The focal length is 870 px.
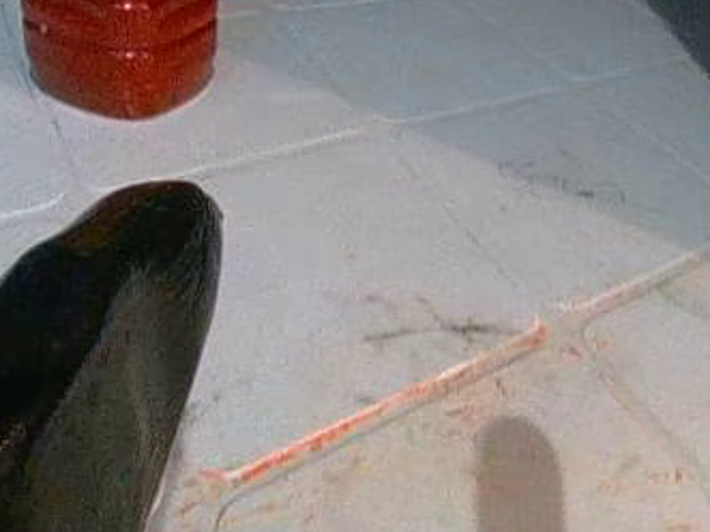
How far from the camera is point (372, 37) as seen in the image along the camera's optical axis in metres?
0.366

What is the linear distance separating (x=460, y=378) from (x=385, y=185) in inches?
3.32

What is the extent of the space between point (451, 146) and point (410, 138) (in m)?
0.014

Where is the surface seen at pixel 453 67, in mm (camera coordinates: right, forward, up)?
(41, 349, 81)

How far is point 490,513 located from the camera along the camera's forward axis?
6.94 inches

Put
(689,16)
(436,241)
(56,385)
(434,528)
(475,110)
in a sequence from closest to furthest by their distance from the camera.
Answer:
1. (56,385)
2. (434,528)
3. (436,241)
4. (475,110)
5. (689,16)

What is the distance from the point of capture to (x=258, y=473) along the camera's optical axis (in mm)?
179

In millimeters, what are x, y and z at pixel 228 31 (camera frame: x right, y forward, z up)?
(-51, 350, 96)

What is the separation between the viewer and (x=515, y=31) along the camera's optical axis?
0.392m

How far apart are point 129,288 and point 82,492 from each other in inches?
0.63

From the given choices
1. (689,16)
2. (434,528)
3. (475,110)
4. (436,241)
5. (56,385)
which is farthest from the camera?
(689,16)

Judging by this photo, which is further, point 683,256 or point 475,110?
point 475,110

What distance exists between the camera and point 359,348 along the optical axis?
0.688ft

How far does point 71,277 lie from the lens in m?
0.073

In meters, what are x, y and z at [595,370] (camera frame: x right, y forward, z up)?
(0.059, 0.212, -0.025)

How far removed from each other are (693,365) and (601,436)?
0.040m

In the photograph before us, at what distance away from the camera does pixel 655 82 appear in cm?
36.3

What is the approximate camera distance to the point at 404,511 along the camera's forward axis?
6.89 inches

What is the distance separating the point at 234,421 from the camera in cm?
18.8

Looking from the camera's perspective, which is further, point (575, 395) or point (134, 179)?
point (134, 179)

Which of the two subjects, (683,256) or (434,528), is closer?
(434,528)

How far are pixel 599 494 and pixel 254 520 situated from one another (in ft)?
0.230
